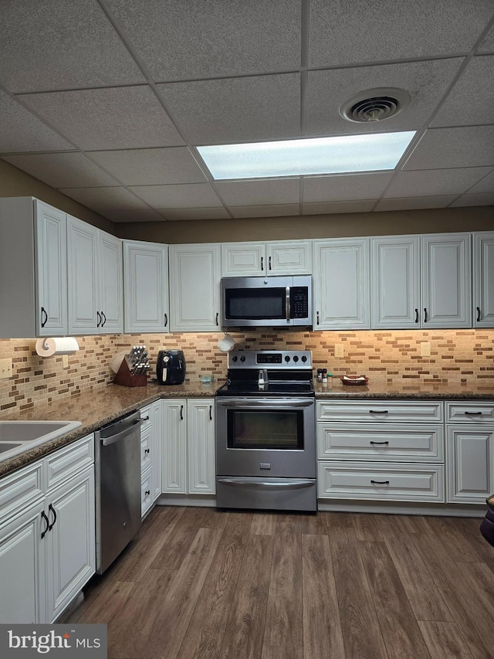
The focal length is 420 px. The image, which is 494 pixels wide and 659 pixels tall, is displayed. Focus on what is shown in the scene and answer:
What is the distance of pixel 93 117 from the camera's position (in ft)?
6.62

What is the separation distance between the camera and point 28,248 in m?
2.21

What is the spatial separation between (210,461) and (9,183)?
2.36 metres

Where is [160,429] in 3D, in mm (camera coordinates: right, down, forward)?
(-677, 790, 3332)

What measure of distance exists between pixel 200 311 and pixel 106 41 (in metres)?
2.37

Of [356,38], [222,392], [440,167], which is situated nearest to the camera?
[356,38]

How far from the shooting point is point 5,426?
2.24 m

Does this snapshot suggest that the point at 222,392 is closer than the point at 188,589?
No

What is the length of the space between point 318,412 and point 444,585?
1311 millimetres

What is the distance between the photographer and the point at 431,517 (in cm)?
313

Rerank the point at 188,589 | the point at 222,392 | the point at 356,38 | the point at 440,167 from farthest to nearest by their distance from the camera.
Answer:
the point at 222,392
the point at 440,167
the point at 188,589
the point at 356,38

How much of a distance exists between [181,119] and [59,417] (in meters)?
1.72

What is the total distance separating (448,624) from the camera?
77.7 inches

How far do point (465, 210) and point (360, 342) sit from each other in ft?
4.74

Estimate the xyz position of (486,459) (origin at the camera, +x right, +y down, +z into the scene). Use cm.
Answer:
(174, 94, 308)

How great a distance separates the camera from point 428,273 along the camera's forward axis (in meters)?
3.44

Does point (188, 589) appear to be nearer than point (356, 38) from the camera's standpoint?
No

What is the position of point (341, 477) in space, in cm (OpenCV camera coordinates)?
(71, 111, 320)

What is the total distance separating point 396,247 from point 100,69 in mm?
2583

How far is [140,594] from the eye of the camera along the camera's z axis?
222 cm

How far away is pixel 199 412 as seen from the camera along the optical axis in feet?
10.9

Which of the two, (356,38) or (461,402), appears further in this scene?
(461,402)

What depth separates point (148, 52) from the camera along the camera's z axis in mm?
1562
